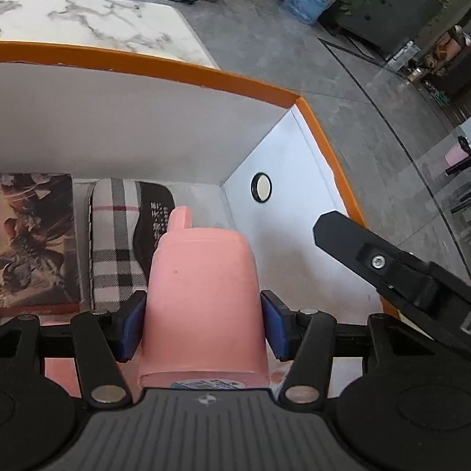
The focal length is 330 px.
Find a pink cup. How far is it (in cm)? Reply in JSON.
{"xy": [202, 300], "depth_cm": 12.1}
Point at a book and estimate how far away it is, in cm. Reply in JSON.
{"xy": [31, 241], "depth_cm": 17.4}
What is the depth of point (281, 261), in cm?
23.3
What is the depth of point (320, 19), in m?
2.204
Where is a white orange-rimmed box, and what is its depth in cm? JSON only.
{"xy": [134, 61], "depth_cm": 15.2}
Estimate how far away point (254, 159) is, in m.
0.253
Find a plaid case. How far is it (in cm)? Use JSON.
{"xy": [115, 241], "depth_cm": 20.3}
